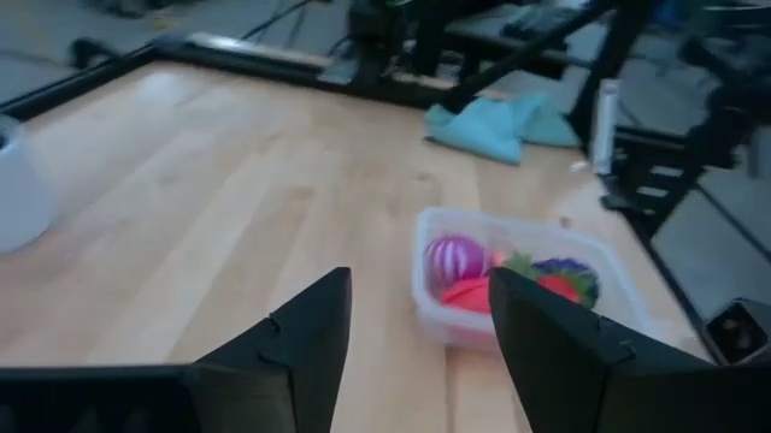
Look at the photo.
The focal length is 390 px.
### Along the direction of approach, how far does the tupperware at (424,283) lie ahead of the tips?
Roughly 14.5 centimeters.

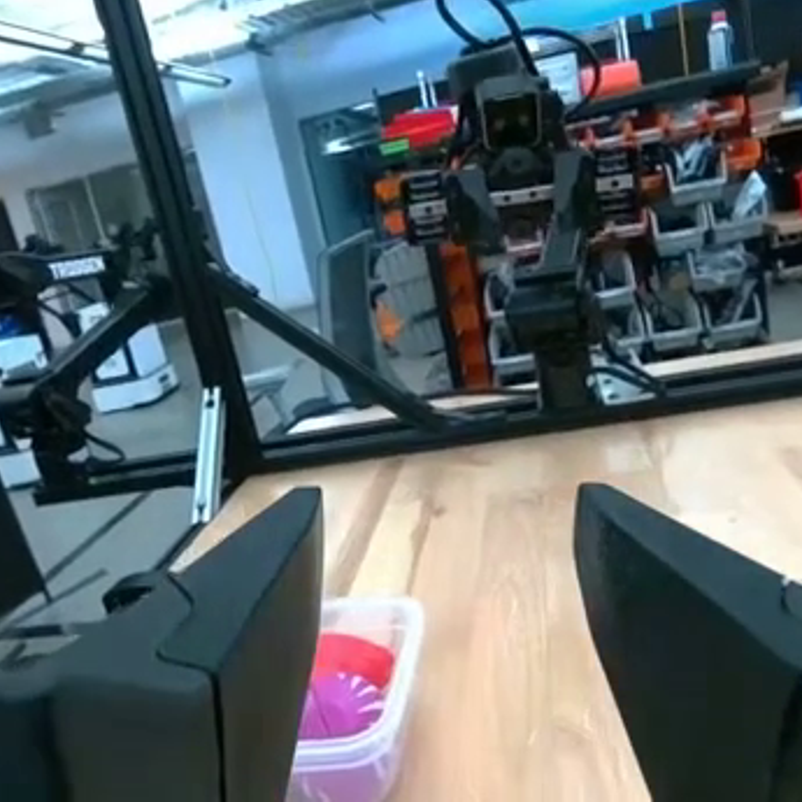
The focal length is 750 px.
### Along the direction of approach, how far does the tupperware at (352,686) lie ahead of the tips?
Roughly 18.9 centimeters.

